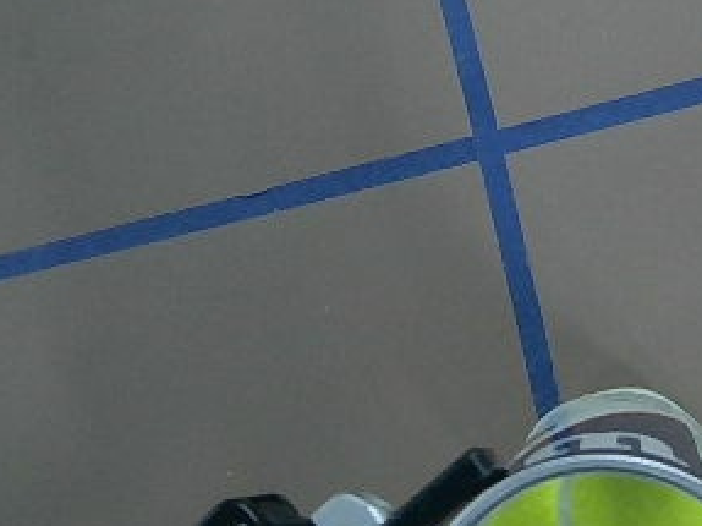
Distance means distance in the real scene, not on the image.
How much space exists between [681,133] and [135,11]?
0.744ft

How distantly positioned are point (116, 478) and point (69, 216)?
106 millimetres

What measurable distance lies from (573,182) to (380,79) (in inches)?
3.42

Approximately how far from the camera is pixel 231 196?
1.504 ft

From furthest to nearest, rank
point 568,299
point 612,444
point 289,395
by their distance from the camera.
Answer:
point 289,395, point 568,299, point 612,444

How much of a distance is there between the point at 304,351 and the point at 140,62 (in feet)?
0.447

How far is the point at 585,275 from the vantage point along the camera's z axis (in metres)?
0.419

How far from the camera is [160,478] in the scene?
1.511ft

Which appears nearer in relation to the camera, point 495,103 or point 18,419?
point 495,103

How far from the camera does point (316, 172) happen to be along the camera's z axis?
1.474ft

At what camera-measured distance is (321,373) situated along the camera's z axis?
0.445m

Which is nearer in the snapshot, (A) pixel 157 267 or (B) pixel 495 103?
(B) pixel 495 103

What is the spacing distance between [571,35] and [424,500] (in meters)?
0.235

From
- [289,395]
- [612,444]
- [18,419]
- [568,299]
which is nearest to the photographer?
[612,444]

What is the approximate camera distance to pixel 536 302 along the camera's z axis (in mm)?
424

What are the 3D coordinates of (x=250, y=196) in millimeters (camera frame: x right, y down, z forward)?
(-39, -27, 458)

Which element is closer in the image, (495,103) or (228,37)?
(495,103)

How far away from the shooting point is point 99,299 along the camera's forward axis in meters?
0.471

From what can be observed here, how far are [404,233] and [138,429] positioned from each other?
0.429ft

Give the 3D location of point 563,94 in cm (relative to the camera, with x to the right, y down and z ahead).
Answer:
(8.1, -6.5, 42.4)

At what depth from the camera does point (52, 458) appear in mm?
473

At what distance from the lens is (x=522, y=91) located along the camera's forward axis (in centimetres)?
42.9

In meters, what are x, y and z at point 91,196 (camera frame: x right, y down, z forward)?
(-0.104, -0.027, 0.474)
